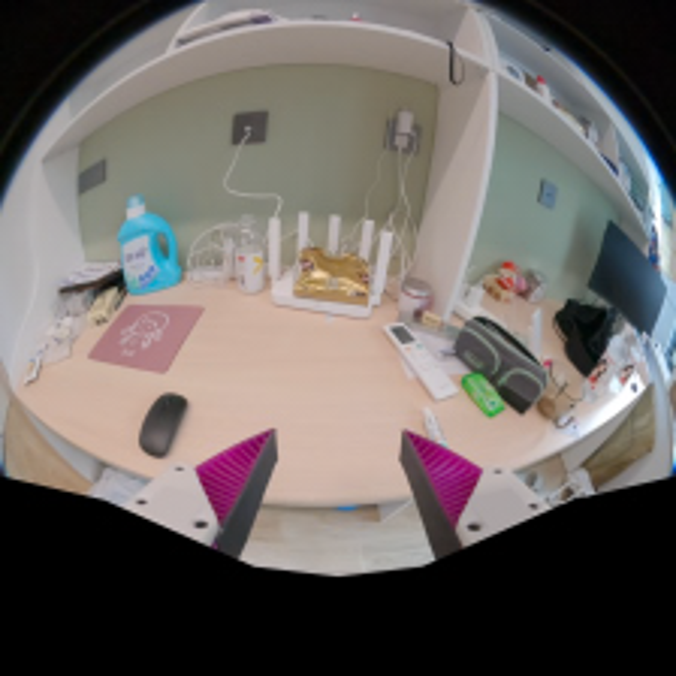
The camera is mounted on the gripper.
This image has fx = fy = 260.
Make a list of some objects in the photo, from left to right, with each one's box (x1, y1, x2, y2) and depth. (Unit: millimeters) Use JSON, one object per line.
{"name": "pink mouse pad", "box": [88, 305, 202, 374], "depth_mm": 449}
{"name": "blue detergent bottle", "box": [118, 196, 181, 296], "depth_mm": 543}
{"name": "black computer mouse", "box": [139, 392, 187, 459], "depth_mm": 297}
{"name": "clear plastic bottle", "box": [235, 214, 266, 293], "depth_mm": 538}
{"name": "white wifi router", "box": [269, 211, 392, 317], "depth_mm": 585}
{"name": "gold foil package", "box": [293, 247, 371, 305], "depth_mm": 524}
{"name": "white remote control", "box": [383, 323, 459, 398], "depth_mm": 473}
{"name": "glass jar", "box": [398, 278, 435, 323], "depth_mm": 553}
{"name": "dark gray pencil case", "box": [456, 317, 546, 413], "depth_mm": 407}
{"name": "green packet", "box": [462, 374, 504, 416], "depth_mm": 404}

